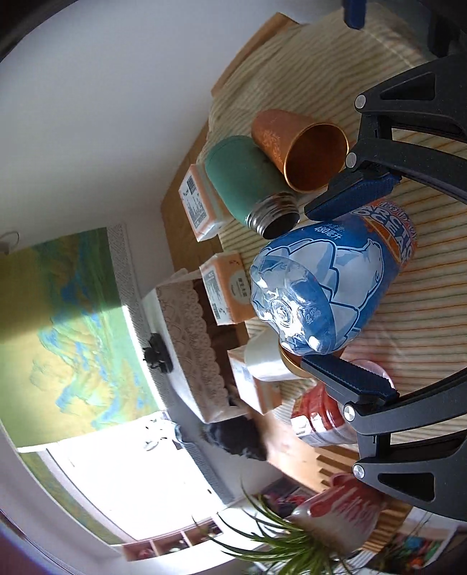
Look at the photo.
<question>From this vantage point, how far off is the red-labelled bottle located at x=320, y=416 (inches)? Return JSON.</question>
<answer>{"value_in": 6.6}</answer>
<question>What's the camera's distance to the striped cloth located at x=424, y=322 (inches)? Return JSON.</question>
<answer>{"value_in": 5.7}</answer>
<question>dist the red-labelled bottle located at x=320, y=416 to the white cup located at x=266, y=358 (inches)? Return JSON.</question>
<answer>{"value_in": 3.5}</answer>
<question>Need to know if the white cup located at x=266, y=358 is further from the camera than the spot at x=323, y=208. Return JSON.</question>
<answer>{"value": true}</answer>
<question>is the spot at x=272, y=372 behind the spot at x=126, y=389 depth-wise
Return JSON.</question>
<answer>{"value": false}</answer>
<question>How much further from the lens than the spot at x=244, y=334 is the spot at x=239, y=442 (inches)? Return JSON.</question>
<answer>{"value_in": 6.3}</answer>
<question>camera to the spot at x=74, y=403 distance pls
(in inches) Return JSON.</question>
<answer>{"value_in": 41.6}</answer>
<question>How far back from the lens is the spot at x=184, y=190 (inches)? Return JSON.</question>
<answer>{"value_in": 13.5}</answer>
